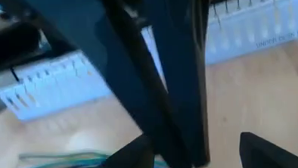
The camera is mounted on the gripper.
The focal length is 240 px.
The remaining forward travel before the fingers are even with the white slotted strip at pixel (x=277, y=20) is 16.8 cm.
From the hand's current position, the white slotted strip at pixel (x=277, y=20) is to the right.
